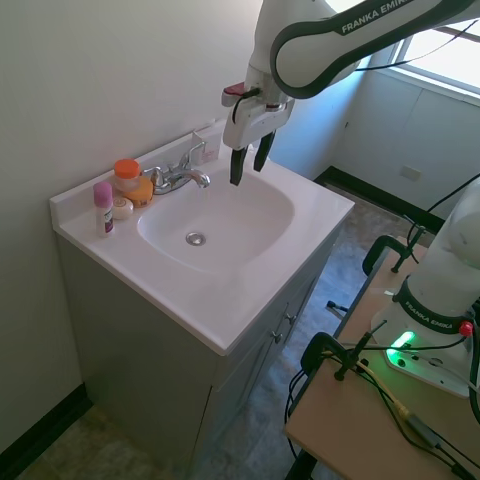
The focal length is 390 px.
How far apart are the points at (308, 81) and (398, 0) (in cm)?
13.4
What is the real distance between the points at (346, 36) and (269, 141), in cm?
31.8
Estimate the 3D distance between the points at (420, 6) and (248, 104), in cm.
28.2
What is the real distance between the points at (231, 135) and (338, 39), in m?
0.23
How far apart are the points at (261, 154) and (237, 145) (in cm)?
15.4
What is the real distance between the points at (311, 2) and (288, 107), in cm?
21.5
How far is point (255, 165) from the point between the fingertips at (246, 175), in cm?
4.1
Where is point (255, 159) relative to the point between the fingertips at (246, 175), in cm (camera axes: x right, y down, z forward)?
2.1, -3.7, 1.6
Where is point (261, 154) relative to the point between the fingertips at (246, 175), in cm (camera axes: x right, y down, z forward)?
3.2, -4.5, 0.1
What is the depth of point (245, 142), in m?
0.71
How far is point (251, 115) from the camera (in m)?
0.67
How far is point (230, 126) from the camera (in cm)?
68.0
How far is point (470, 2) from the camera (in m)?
0.45
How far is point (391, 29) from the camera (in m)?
0.48
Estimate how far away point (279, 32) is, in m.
0.62
